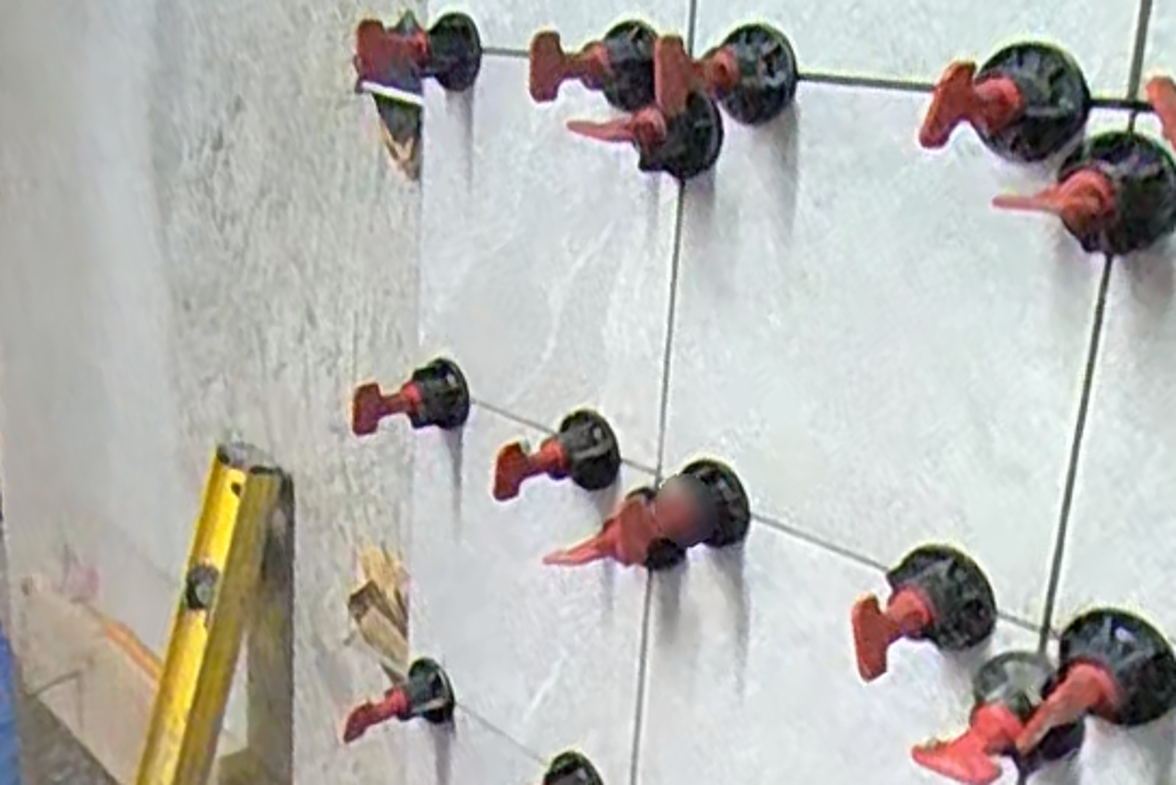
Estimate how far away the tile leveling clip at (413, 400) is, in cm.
53.4
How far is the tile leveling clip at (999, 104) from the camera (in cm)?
32.1
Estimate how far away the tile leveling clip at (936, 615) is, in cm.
35.9
